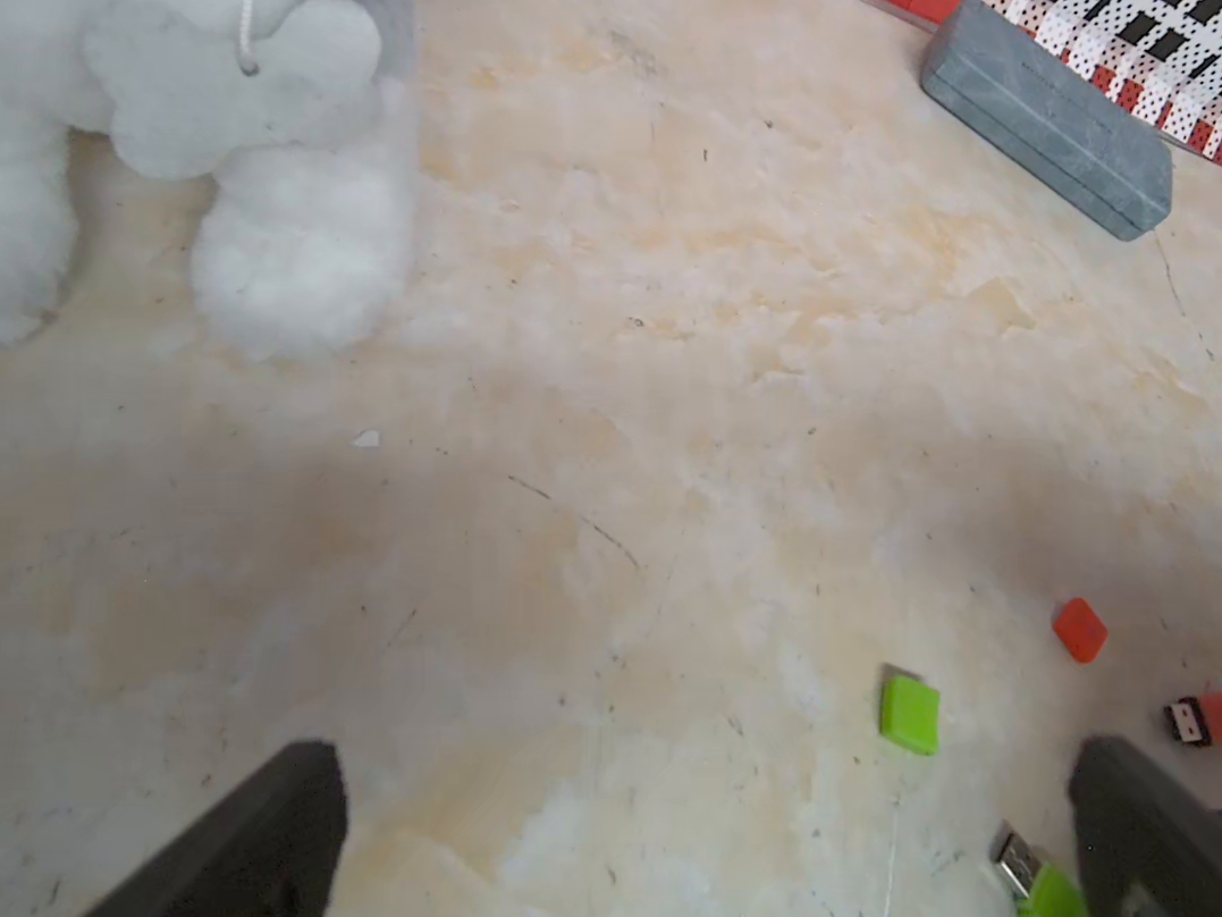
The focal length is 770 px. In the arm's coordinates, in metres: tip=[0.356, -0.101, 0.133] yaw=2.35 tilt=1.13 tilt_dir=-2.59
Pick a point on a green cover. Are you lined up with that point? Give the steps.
Green cover: pixel (909, 713)
Spot straight below the gripper: (490, 846)
Gap right in the image ≈ 0.128 m
Gap up in the image ≈ 0.037 m
Image right, in the arm's axes = (cos(yaw), sin(yaw)) = (cos(2.35), sin(2.35)) = (-0.703, 0.711)
Image up, in the arm's axes = (-sin(yaw), cos(yaw)) = (-0.711, -0.703)
Move = gap right × image right + gap up × image up = 0.128 × (-0.703, 0.711) + 0.037 × (-0.711, -0.703) = (-0.116, 0.065) m
Goal = tip + move = (0.356, -0.101) + (-0.116, 0.065) = (0.240, -0.036) m
Distance to move = √((-0.116)² + 0.065²) = 0.133 m
Lined up (within 0.02 m)? 0.133 ≥ 0.02, so no
